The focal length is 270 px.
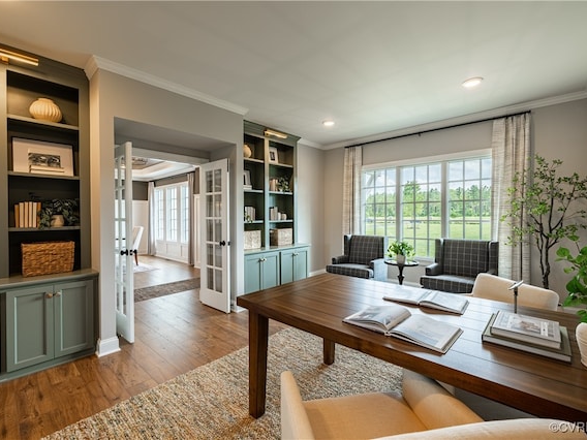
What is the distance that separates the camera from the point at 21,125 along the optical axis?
95.8 inches

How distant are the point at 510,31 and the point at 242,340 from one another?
3.61 m

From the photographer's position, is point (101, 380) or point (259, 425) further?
point (101, 380)

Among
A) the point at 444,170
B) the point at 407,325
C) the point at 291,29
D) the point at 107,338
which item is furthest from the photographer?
the point at 444,170

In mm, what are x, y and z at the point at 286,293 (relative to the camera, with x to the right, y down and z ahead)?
(-49, 497, 1827)

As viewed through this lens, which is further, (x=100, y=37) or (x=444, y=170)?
(x=444, y=170)

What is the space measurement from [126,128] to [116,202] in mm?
822

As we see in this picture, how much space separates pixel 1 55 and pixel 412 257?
553cm

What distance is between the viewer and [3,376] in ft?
6.70

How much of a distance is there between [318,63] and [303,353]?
2.76 m

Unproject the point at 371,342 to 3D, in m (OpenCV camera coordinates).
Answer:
(0.33, 0.52, 1.17)

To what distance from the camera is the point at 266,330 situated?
5.64 feet

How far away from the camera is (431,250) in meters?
4.66

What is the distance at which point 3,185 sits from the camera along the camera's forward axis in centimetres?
219

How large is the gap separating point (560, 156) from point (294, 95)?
3461mm

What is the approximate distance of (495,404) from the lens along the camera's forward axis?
135 cm

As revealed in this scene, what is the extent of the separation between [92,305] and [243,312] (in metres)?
1.77

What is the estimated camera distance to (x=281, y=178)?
194 inches

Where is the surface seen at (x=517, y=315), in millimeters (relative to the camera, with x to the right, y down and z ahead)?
(1108, 475, 1395)

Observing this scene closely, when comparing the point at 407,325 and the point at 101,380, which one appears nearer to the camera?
the point at 407,325

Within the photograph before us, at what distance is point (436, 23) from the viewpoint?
2072 millimetres

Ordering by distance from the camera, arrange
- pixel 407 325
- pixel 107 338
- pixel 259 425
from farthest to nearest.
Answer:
1. pixel 107 338
2. pixel 259 425
3. pixel 407 325

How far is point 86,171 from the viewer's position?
2.64m
